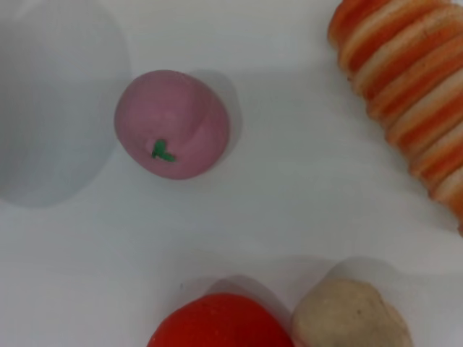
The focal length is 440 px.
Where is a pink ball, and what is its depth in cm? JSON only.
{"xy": [172, 125], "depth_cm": 23.3}
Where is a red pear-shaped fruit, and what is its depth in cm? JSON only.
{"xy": [221, 327], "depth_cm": 21.3}
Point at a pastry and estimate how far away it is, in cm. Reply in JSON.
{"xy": [352, 316], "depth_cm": 19.5}
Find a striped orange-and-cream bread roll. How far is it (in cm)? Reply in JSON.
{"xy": [405, 80], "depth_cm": 19.9}
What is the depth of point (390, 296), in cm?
22.5
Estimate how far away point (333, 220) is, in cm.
24.0
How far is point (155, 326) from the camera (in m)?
0.267
